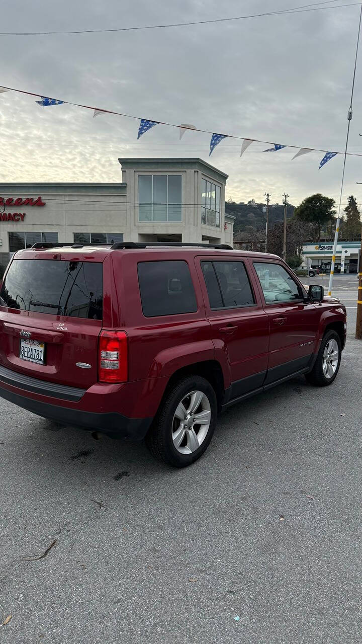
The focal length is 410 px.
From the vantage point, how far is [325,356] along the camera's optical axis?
5496 mm

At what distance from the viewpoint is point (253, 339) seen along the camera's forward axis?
3.90 meters

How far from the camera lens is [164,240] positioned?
32688 millimetres

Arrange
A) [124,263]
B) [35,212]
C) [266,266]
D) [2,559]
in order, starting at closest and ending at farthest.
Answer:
[2,559] < [124,263] < [266,266] < [35,212]

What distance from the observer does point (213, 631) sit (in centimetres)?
185

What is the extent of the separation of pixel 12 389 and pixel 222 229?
33.9 m

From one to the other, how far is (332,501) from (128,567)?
4.91 feet

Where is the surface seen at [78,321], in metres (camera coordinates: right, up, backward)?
(-0.73, 0.01, -2.89)

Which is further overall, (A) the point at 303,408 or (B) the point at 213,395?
(A) the point at 303,408

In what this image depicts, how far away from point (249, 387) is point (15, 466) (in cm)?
220

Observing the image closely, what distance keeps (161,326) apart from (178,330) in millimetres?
174

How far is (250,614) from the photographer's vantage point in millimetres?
1938

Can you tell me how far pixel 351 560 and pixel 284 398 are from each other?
280cm

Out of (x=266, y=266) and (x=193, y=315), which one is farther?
(x=266, y=266)

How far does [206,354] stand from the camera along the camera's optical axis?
3.31m

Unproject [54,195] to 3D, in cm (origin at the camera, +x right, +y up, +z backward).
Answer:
(-951, 951, -3056)

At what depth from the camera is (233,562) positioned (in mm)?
2277

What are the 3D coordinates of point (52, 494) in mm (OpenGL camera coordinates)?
(-923, -1236, -2908)

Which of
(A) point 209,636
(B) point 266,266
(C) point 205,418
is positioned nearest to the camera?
(A) point 209,636

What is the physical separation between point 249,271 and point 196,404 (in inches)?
60.1

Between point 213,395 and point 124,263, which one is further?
point 213,395

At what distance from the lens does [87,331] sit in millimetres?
2797

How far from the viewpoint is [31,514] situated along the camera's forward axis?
8.79ft
